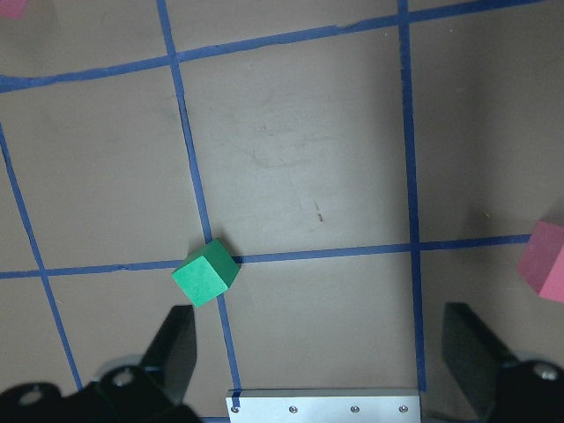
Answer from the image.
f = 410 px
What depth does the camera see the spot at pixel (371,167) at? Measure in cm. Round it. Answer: Looks like 44 cm.
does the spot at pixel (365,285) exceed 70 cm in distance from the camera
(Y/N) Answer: N
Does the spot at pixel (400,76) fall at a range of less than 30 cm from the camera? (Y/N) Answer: N
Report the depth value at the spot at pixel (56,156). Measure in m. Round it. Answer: Approximately 0.49 m.
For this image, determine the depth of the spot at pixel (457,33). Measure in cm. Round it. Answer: Estimated at 39 cm.
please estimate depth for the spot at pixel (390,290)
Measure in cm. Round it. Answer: I'd estimate 48 cm.
